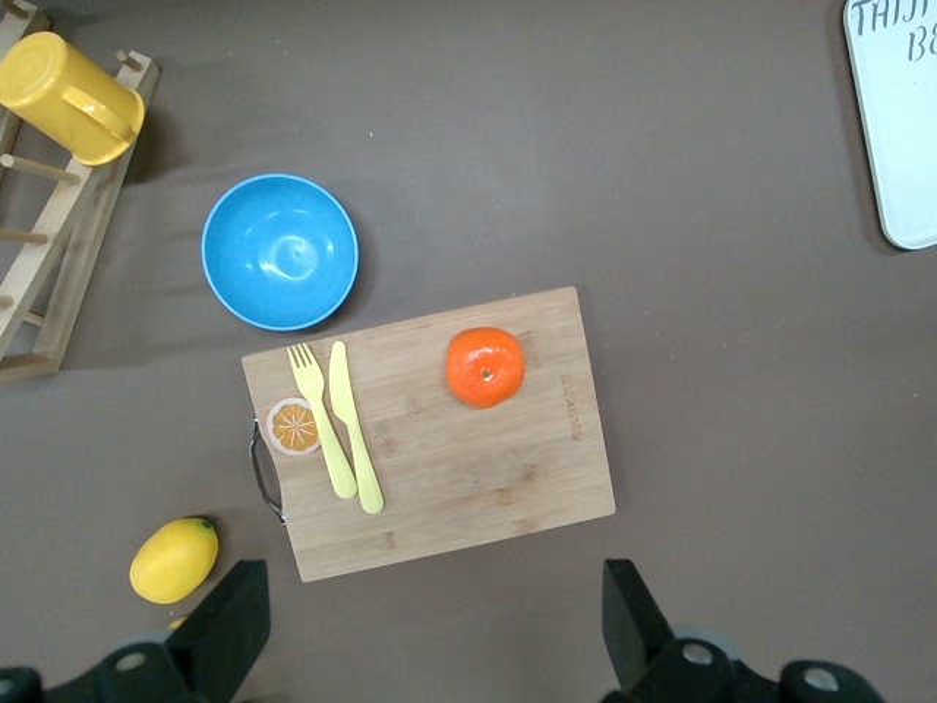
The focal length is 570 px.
(1) Looking at the orange at <486, 365>, how wide is it? Report lengths in inches.
Solution: 2.7 inches
(2) Give me the depth of the wooden cutting board at <470, 476>. Report lengths in inches.
Solution: 22.3 inches
